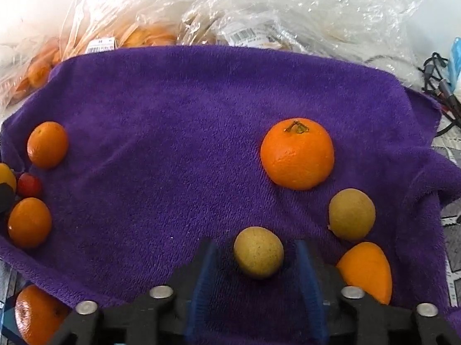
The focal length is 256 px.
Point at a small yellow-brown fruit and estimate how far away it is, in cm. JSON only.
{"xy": [258, 252], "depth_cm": 11.2}
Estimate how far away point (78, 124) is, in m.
0.184
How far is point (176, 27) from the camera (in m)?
0.242
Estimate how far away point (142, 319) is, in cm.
6.2
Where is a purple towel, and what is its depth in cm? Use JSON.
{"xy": [185, 129], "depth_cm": 17.9}
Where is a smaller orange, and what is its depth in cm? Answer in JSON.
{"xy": [366, 270], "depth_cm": 9.9}
